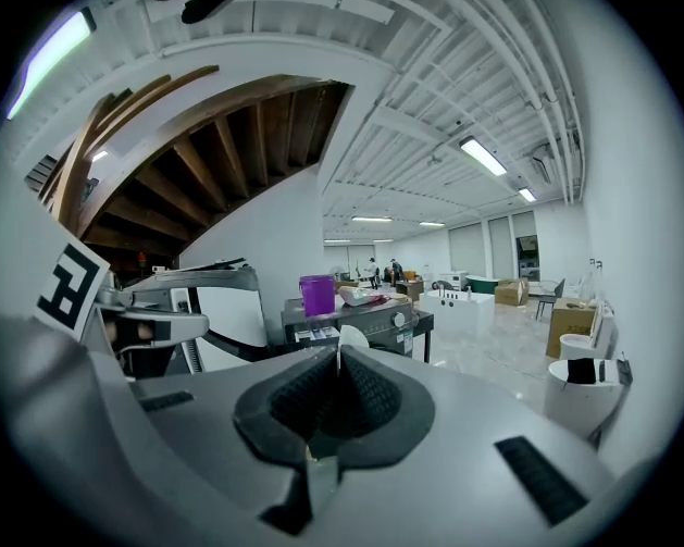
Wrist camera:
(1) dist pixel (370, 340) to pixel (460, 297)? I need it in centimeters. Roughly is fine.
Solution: 291 centimeters
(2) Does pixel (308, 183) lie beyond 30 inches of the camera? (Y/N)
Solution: Y
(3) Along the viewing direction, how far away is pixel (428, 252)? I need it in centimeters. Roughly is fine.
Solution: 572 centimeters
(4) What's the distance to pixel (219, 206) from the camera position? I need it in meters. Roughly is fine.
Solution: 1.38 meters
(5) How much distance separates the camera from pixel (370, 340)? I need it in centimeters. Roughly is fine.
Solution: 66 centimeters
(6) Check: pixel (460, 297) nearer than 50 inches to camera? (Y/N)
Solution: N
